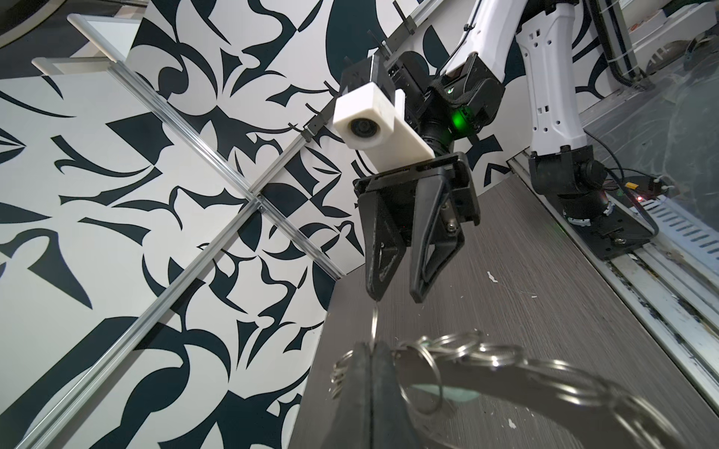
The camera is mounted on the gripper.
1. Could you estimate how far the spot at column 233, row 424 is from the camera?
562 millimeters
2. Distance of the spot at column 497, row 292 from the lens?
483 millimeters
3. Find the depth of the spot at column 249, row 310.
717 millimeters
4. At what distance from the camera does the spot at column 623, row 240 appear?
383 millimeters
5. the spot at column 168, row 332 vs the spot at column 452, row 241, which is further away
the spot at column 168, row 332
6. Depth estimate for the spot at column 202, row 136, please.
828 millimeters
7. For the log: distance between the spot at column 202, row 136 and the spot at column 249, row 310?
555 millimeters
